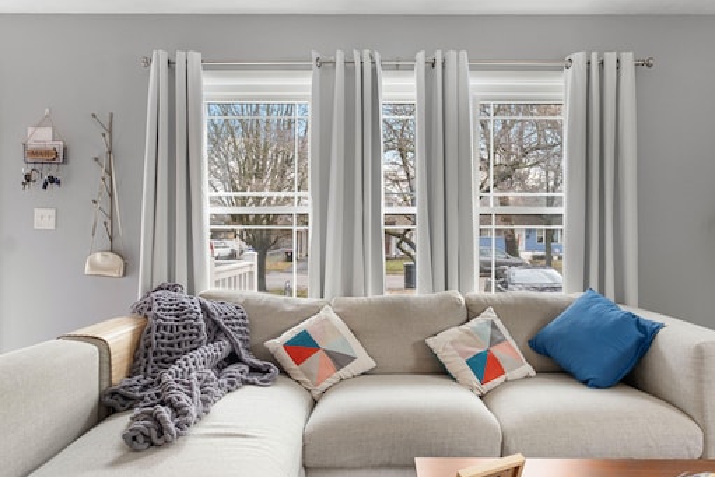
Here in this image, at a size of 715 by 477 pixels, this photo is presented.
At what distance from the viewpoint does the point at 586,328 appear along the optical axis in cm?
210

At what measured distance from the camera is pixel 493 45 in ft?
9.18

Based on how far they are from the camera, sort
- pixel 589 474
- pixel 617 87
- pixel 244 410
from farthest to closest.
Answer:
pixel 617 87, pixel 244 410, pixel 589 474

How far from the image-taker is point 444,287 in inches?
105

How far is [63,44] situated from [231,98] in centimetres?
101

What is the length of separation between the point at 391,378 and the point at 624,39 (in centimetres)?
237

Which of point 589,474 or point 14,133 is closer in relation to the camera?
point 589,474

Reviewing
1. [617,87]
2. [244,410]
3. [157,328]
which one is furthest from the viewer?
[617,87]

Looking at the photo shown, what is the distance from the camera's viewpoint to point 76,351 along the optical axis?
1685 mm

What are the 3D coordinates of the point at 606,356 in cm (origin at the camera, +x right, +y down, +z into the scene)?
(107, 50, 198)

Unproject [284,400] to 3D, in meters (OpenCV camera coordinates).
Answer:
(-0.28, 0.64, 1.88)

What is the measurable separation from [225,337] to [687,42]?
3056 mm

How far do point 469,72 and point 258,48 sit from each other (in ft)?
4.07

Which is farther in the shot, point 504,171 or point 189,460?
point 504,171

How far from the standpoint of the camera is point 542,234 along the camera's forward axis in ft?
9.33

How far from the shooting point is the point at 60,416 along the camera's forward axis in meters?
1.52

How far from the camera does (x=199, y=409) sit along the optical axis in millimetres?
1633

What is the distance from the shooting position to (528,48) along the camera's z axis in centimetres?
279

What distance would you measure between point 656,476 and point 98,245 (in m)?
2.91

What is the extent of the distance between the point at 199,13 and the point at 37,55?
975mm

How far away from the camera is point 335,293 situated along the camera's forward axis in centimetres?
269

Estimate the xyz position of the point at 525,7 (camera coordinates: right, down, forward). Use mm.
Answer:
(960, -1312, 2715)

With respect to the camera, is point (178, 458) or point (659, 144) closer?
point (178, 458)
